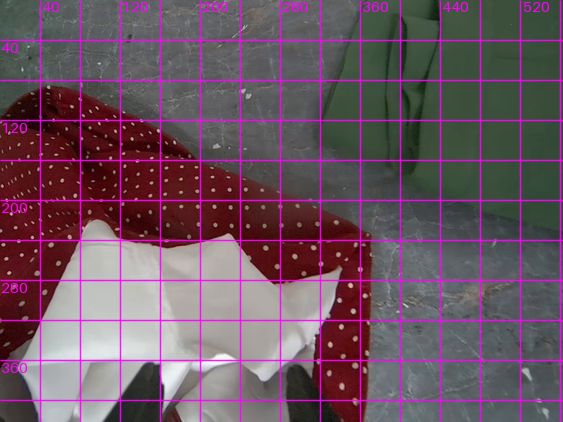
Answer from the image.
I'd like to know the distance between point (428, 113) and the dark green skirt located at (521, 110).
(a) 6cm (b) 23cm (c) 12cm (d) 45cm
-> a
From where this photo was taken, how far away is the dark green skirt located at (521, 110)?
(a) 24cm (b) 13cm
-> a
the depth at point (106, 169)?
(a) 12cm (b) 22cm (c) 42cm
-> b
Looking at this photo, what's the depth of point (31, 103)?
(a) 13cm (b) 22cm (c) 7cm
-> b
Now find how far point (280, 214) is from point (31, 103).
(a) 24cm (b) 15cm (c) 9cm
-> a
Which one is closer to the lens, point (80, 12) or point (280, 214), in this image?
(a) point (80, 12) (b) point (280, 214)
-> b
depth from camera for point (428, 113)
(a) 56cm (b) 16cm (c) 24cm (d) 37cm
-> c
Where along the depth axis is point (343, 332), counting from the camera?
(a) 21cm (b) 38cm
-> a
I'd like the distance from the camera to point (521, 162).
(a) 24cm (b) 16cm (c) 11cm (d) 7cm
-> a
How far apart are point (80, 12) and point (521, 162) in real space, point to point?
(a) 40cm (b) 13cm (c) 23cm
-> a
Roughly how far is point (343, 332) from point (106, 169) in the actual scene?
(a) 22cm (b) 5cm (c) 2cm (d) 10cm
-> a
